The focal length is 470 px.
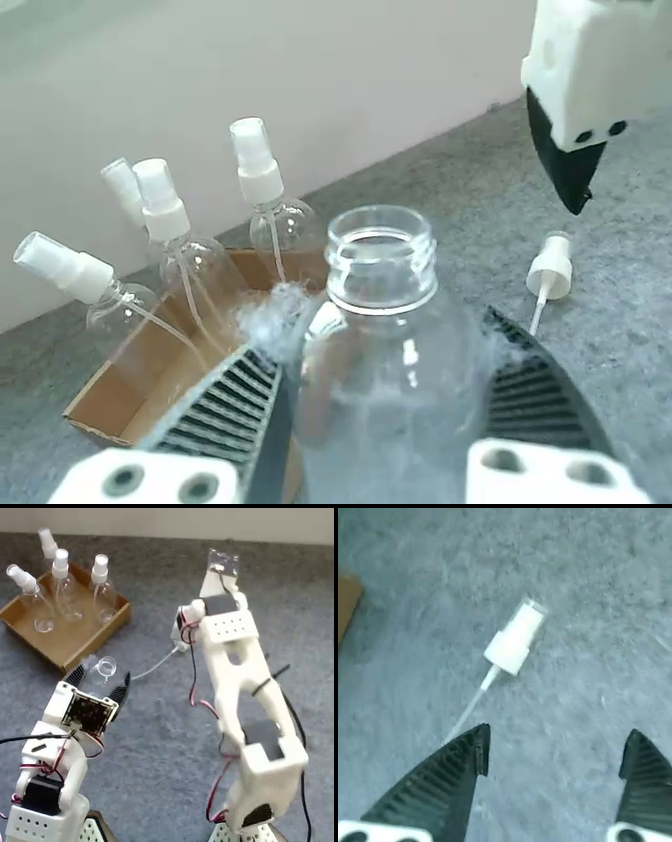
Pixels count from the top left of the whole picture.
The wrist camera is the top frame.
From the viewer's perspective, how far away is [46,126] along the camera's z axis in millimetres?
396

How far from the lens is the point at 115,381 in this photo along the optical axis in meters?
0.30

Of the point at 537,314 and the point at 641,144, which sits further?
the point at 641,144

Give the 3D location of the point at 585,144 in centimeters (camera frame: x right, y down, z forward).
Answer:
(8.2, -3.5, 15.6)

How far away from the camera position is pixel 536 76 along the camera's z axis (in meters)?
0.16

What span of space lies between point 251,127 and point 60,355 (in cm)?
30.4

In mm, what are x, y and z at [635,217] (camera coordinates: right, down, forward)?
(186, -21, 295)

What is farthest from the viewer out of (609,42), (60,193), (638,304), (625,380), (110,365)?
(60,193)

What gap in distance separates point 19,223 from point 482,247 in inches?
15.83

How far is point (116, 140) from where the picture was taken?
41.3 cm

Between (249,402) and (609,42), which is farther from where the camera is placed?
(609,42)

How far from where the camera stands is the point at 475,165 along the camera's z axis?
407mm

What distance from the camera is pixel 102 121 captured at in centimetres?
40.3

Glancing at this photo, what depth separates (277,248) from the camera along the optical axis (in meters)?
0.28

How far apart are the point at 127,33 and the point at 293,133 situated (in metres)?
0.15

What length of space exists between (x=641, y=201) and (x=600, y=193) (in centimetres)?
2.6

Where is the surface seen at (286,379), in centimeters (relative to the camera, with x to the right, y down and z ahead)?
(-1.1, 2.9, 10.6)

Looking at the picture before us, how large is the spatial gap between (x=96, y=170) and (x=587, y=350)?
40.3cm

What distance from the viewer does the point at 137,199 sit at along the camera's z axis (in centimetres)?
28.9

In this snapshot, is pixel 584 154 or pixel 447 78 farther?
pixel 447 78

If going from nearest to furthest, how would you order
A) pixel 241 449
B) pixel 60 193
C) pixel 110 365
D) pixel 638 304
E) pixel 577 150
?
pixel 241 449 < pixel 577 150 < pixel 638 304 < pixel 110 365 < pixel 60 193

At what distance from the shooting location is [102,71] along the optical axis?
0.39 meters

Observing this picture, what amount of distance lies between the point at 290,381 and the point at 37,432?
0.33 meters
